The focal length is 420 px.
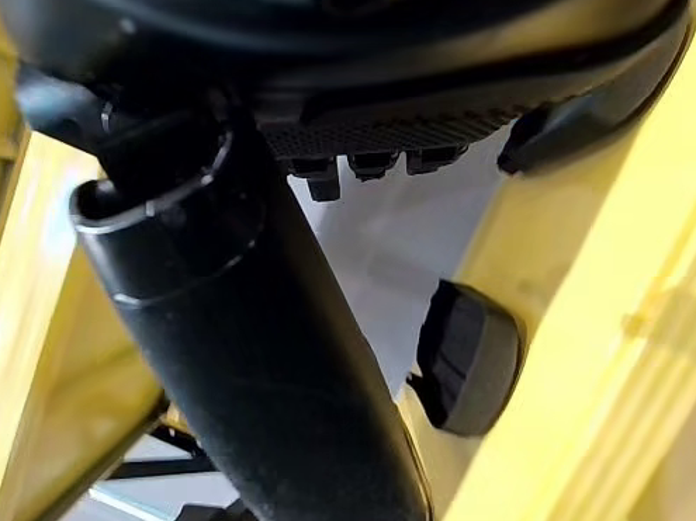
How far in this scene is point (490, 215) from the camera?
607mm

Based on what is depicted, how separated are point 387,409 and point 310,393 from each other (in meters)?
0.019

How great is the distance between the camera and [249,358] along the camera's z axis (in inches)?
2.42

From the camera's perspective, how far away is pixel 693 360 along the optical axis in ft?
0.844

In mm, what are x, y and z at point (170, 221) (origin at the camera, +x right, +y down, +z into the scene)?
(-23, -5, 53)

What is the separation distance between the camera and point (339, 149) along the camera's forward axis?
0.081 meters

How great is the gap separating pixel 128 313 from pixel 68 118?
0.091 feet

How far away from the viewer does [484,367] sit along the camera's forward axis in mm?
372

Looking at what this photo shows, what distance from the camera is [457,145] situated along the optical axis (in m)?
0.085

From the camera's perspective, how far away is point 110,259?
5.5 centimetres

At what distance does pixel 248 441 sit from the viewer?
0.221 ft

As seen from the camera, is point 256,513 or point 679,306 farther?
point 679,306

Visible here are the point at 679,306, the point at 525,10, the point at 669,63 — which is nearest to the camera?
the point at 525,10

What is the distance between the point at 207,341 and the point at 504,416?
1.186 ft

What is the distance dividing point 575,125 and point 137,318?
0.422 meters

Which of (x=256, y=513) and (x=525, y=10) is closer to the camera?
(x=525, y=10)

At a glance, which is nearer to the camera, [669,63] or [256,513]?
[256,513]

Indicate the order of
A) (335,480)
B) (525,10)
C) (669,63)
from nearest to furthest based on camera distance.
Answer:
(525,10), (335,480), (669,63)

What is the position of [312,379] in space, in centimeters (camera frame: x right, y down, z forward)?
(-0.5, 1.9, 6.6)

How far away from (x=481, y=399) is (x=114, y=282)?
36.5 cm

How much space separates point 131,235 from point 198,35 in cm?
2.6

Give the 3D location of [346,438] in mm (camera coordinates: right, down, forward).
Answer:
(0, 30, 72)

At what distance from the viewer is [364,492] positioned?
3.03 inches
